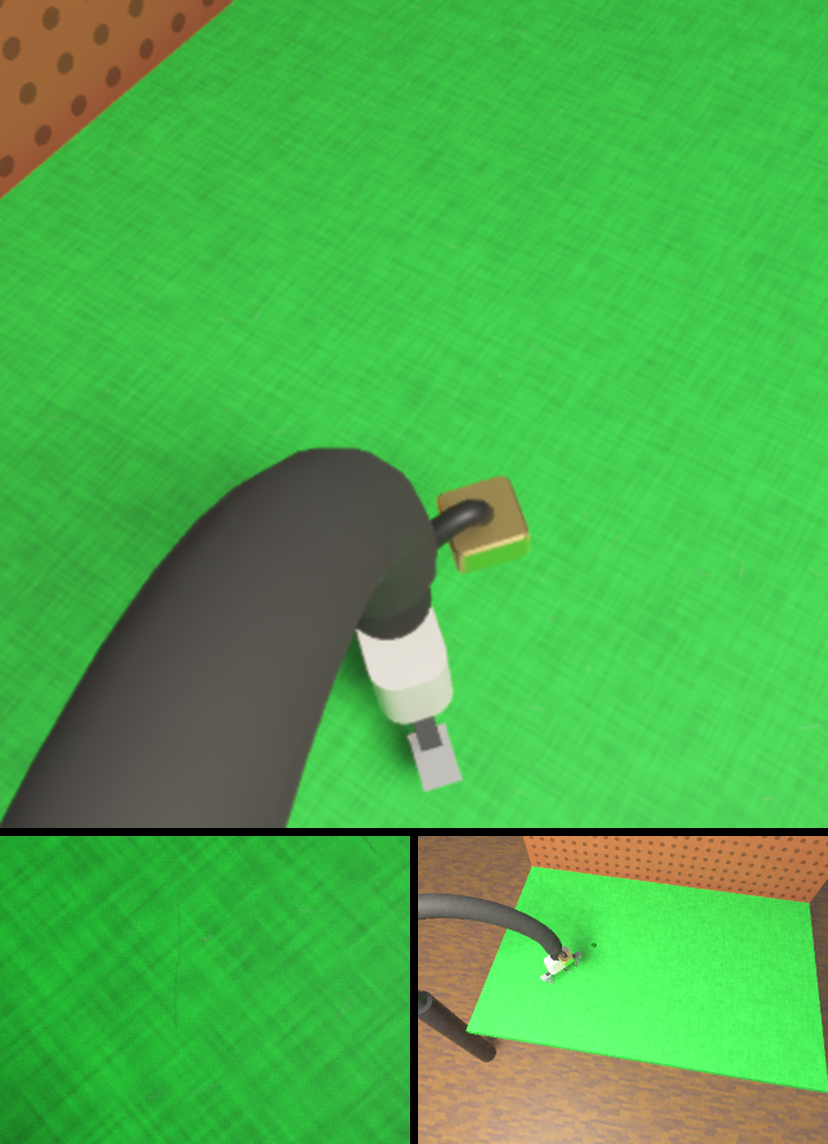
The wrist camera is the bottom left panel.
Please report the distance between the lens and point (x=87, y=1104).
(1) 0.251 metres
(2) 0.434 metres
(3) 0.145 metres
3
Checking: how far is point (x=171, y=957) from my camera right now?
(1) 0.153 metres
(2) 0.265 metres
1
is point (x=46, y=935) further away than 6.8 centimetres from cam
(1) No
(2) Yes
2
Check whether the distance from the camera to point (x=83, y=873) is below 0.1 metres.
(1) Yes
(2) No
2
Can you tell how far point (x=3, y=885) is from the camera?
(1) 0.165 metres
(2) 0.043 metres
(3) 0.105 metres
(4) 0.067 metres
1
